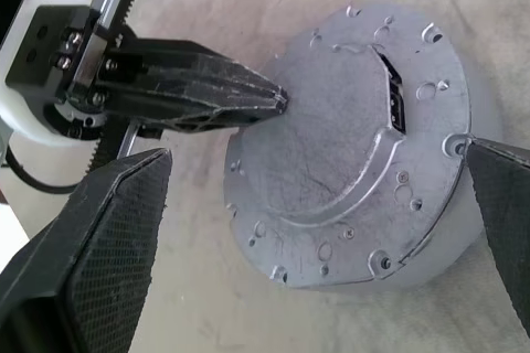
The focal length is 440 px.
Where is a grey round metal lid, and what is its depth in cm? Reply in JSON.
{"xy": [339, 185], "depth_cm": 12.2}
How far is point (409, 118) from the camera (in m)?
0.120
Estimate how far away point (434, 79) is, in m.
0.120
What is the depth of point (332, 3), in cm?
21.2
